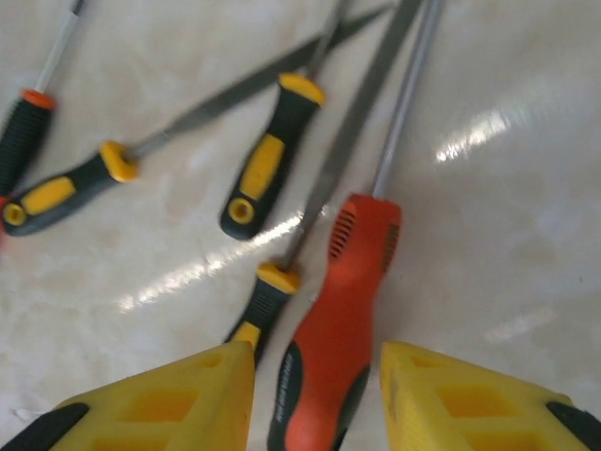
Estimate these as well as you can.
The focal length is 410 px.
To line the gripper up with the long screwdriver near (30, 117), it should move 11.4 cm to the left and 3.6 cm up.
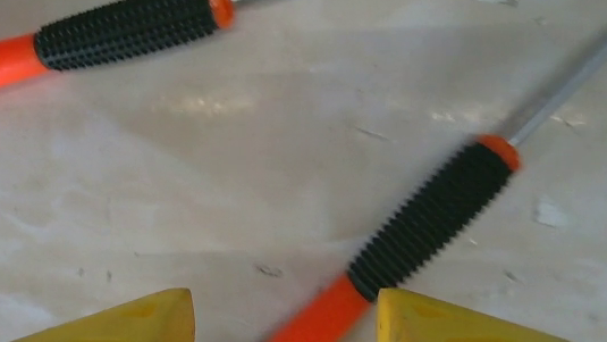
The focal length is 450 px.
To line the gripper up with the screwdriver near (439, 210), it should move 3.4 cm to the right and 1.6 cm up.
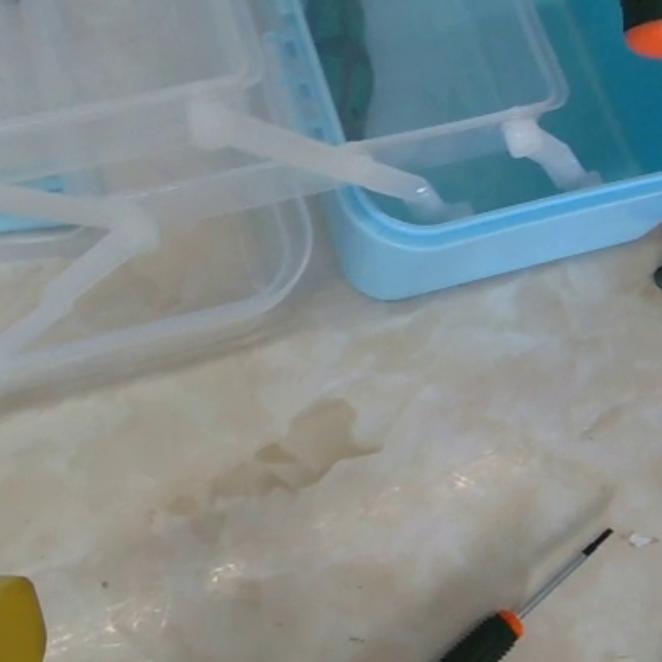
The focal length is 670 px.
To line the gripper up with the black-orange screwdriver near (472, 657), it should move 3.8 cm to the right and 11.2 cm down.
